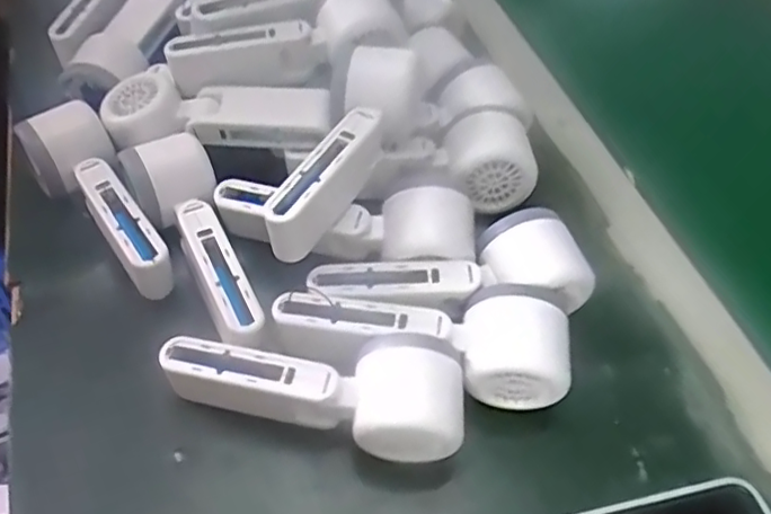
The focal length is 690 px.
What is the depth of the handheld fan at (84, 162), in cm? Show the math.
Endpoints: (50, 108), (151, 299)
Physical size ≈ 14.5 cm
Size in the image = √((151 − 50)² + (299 − 108)²) = 216 px
Depth = focal length × physical size / size in the image = 690 × 14.5 / 216 = 46.3 cm
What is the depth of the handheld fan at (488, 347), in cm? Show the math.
Endpoints: (280, 343), (570, 351)
Physical size ≈ 16.6 cm
Size in the image = √((570 − 280)² + (351 − 343)²) = 290 px
Depth = focal length × physical size / size in the image = 690 × 16.6 / 290 = 39.5 cm
